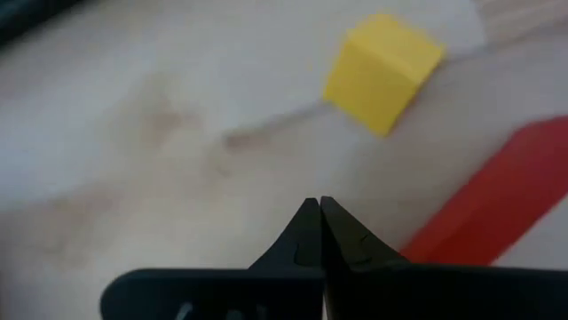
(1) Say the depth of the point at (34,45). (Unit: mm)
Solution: 177 millimetres
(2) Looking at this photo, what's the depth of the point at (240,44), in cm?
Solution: 13.8 centimetres
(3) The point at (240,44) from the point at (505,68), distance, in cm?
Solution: 11.2 centimetres
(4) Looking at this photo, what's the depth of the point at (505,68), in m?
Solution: 0.107 metres
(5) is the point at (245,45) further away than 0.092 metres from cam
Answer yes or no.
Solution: yes
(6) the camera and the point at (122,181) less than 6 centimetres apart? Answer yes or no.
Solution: no
